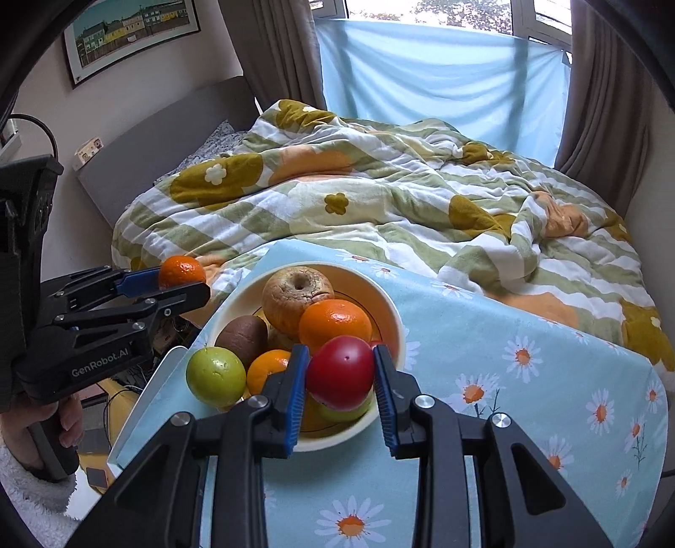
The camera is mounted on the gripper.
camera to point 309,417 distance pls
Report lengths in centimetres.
The camera is 21.6 cm from point 309,417.

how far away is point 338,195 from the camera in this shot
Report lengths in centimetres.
Around 67.0 cm.

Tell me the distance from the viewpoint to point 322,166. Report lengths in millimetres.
757 mm, roughly.

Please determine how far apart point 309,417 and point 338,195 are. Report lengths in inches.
About 23.1 in, straight-line.

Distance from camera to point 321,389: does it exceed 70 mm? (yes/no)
Yes

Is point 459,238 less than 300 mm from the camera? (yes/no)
No

